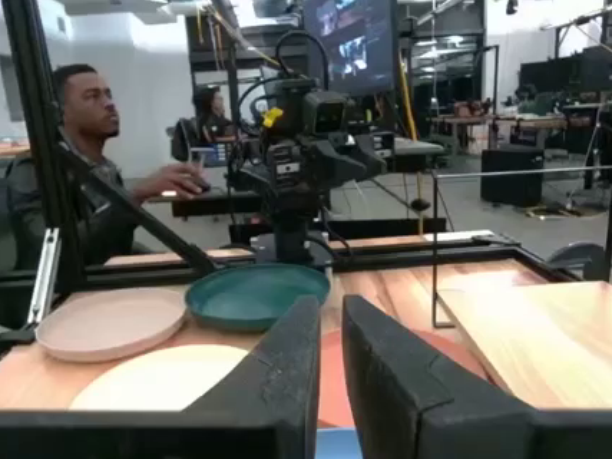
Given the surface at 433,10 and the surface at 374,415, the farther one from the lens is the surface at 433,10.
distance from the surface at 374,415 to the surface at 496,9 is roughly 5.510 meters
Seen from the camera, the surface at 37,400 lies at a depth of 0.443 meters.
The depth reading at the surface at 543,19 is 4.723 meters.
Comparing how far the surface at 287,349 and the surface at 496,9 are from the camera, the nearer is the surface at 287,349.
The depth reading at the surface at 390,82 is 1.095 meters.
